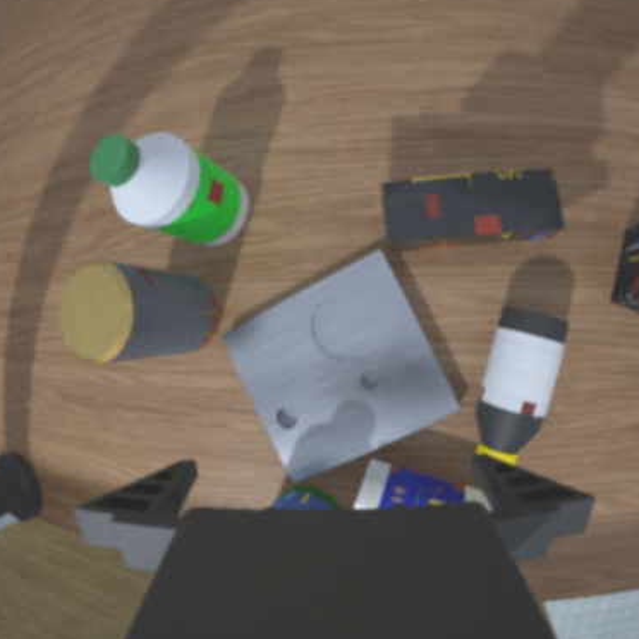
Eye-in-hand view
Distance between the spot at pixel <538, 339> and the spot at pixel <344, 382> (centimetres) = 14 cm
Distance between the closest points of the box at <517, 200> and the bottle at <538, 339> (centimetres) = 5 cm
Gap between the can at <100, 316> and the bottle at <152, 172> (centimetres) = 3 cm
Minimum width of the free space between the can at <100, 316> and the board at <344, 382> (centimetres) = 1 cm
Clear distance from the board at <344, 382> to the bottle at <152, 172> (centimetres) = 7 cm
